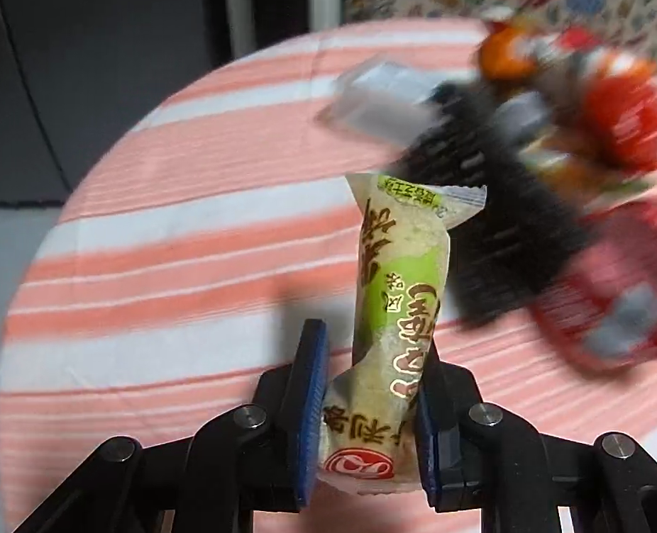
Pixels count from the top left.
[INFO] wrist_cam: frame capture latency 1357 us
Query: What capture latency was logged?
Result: The logged frame capture latency was 1357 us.
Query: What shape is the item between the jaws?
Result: Long and narrow, like a stick
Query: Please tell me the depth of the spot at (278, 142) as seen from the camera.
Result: About 25.3 cm.
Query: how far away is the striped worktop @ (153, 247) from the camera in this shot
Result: About 20.2 cm.
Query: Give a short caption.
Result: Gripper around a wrapped snack
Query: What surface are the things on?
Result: They are on a table with a pink and white striped cover.
